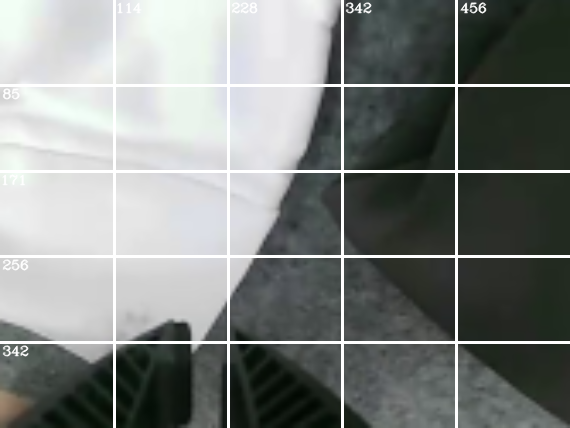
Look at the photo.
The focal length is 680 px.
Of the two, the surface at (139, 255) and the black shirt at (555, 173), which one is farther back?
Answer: surface at (139, 255)
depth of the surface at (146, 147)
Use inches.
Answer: 7.4
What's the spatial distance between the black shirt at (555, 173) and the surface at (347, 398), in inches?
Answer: 4.6
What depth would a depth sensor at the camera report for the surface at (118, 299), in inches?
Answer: 8.3
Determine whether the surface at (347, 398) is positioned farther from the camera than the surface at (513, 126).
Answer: yes
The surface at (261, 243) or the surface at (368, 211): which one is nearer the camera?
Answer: surface at (368, 211)
